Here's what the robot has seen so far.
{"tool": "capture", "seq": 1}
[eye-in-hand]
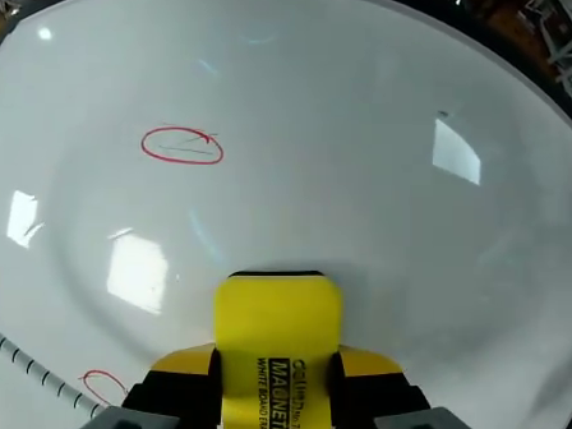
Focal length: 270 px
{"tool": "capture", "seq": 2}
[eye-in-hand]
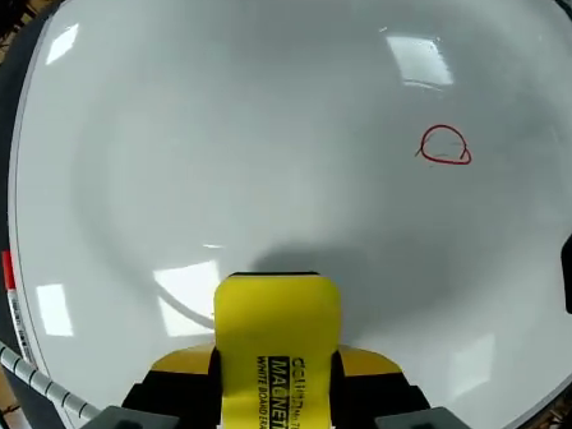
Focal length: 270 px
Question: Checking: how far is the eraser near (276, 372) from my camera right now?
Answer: Approx. 0.086 m.

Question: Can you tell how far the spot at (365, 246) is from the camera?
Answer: Approx. 0.144 m.

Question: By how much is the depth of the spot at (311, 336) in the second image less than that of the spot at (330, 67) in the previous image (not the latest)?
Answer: 0.047 m.

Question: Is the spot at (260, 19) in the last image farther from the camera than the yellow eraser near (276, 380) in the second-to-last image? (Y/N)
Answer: Y.

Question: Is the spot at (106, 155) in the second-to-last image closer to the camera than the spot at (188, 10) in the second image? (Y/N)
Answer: Y.

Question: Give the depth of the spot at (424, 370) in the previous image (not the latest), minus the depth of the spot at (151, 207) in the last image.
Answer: -0.030 m.

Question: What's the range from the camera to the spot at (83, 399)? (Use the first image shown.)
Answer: Approx. 0.109 m.

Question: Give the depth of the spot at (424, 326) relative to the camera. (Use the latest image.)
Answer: Approx. 0.139 m.

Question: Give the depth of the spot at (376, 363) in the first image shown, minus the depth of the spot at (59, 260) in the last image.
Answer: -0.065 m.

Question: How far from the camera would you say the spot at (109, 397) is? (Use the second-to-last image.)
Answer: Approx. 0.111 m.

